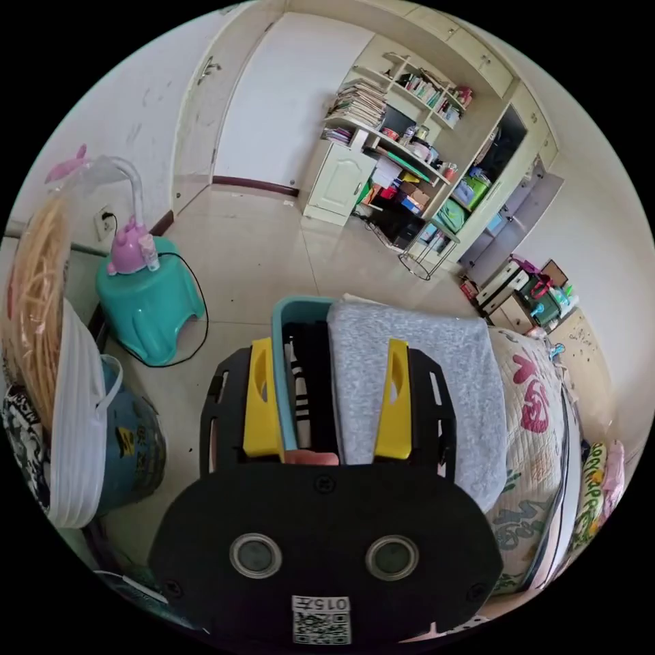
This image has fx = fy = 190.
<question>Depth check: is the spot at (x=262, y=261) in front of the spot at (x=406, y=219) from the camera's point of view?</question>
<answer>yes</answer>
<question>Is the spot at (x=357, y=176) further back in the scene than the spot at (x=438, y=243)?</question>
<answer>no</answer>
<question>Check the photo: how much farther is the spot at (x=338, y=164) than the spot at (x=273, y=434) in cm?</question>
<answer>about 126 centimetres</answer>
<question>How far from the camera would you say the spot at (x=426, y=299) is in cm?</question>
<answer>about 171 centimetres</answer>
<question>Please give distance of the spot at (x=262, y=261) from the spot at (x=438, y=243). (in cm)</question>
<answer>about 249 centimetres</answer>
